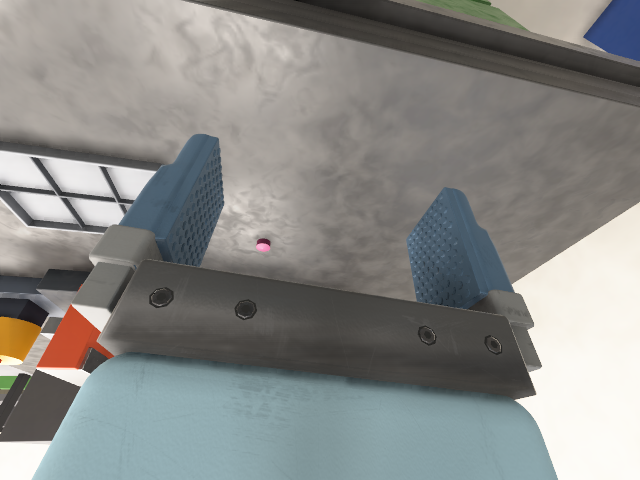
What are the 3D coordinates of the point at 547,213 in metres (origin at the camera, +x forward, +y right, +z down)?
(0.484, 0.394, -0.046)

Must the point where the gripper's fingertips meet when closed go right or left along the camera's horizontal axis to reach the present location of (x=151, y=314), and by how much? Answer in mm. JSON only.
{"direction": "left", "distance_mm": 38}

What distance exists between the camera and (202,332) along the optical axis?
0.057m

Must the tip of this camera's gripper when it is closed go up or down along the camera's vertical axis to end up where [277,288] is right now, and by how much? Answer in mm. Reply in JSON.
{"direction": "down", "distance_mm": 32}

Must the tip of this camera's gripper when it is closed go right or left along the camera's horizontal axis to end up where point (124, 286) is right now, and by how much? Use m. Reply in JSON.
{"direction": "left", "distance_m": 0.051}

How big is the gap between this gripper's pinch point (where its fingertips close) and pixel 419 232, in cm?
4.8

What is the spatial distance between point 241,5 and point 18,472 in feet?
25.730

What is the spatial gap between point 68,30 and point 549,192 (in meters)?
0.639

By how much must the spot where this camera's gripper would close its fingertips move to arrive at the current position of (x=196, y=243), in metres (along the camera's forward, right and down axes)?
(-0.027, -0.048, 0.022)

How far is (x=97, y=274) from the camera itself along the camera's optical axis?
0.220ft

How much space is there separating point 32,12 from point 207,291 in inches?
14.55

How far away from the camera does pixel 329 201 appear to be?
45.0 cm

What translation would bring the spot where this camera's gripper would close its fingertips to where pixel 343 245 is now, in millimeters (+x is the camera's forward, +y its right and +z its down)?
(417, 43, 31)

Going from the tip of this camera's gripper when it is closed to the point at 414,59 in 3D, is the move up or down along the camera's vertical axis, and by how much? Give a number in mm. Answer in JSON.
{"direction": "up", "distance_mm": 166}

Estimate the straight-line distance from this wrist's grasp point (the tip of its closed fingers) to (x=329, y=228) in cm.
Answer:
37.5

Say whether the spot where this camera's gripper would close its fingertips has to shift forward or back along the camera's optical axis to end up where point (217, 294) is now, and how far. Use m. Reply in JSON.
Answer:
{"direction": "back", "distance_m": 0.067}

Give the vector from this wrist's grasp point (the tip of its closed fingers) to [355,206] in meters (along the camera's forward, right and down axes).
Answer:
(0.330, 0.055, -0.035)

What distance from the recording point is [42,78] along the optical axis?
295 millimetres

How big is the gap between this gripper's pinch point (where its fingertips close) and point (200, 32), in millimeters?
252

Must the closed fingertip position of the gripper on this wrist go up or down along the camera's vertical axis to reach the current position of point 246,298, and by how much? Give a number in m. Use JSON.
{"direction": "down", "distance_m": 0.034}
